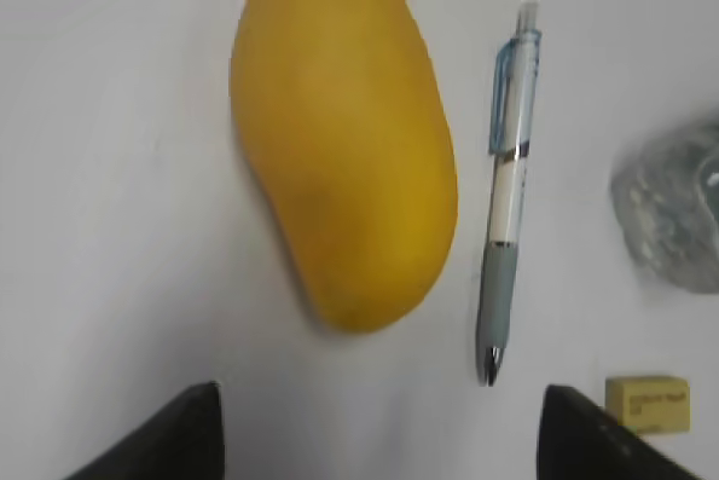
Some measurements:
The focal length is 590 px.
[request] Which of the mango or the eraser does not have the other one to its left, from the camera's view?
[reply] The mango.
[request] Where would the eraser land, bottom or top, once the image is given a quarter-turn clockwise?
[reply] Bottom.
